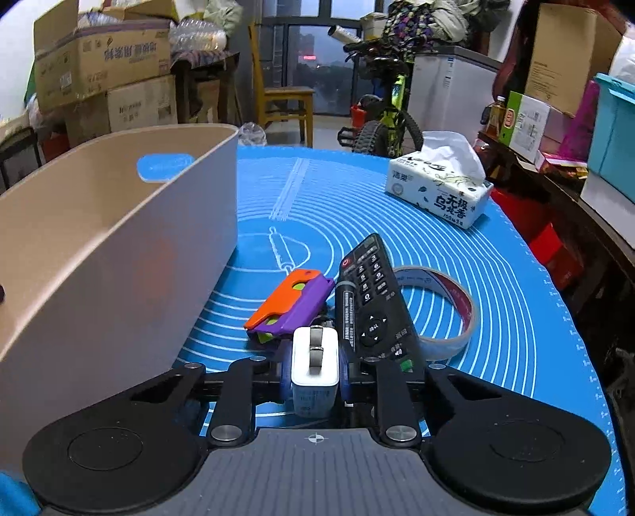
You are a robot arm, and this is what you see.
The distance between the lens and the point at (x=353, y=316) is 205 millimeters.
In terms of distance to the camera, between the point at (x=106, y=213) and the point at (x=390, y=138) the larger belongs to the point at (x=390, y=138).
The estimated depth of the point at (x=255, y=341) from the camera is 207 millimeters.
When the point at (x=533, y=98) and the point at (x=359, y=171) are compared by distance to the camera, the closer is the point at (x=359, y=171).
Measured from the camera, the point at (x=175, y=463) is 44 millimeters away.
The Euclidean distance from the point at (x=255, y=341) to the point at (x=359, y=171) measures 367 millimeters.
